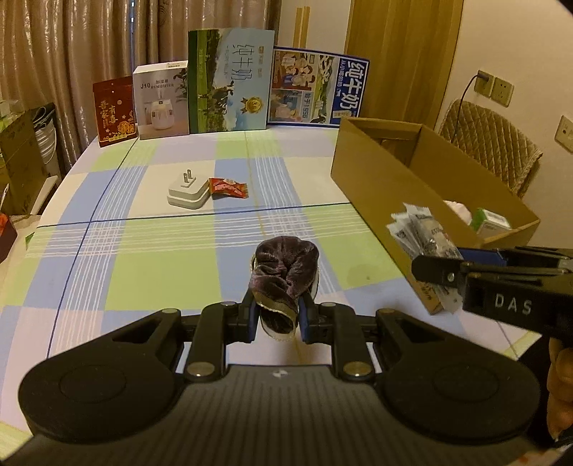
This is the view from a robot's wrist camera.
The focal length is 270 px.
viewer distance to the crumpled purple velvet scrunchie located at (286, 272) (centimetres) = 14
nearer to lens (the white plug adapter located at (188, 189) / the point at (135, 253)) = point at (135, 253)
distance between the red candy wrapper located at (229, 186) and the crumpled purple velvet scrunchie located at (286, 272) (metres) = 0.32
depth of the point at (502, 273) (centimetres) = 10
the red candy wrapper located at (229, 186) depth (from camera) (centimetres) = 44
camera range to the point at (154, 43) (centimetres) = 107
